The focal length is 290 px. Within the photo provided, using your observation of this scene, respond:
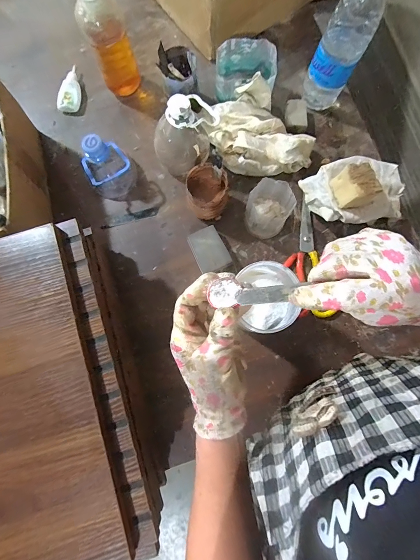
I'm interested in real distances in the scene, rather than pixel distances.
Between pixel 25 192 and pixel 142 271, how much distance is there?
20.2 centimetres

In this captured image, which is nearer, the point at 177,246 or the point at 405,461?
the point at 405,461

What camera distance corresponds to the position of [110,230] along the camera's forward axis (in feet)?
1.619

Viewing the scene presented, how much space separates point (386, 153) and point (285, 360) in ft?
2.141

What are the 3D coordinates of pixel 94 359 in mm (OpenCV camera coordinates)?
(-132, 91, 330)

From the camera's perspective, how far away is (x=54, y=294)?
0.328 metres

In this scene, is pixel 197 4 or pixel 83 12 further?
pixel 197 4

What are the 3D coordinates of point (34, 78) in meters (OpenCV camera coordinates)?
(-0.347, -0.398, 0.570)

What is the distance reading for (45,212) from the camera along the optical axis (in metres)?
0.474

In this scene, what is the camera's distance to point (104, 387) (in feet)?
1.069

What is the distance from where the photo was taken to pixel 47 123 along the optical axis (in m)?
0.529

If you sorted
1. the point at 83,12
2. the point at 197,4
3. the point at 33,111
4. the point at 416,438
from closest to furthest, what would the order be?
the point at 416,438, the point at 83,12, the point at 197,4, the point at 33,111

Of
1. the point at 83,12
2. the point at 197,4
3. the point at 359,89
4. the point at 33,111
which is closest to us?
the point at 83,12

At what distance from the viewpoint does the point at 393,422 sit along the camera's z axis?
8.41 inches

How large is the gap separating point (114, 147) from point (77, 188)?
0.111 meters

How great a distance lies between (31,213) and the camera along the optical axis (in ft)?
1.395

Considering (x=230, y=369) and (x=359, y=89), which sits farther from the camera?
(x=359, y=89)

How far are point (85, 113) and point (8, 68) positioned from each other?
0.221 m

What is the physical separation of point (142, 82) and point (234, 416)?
0.579 m

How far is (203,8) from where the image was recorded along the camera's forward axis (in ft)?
1.532

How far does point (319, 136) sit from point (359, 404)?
1.519 ft

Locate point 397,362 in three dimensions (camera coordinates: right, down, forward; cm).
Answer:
(18.4, 8.1, 28.4)

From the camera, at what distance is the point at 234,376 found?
0.887 ft
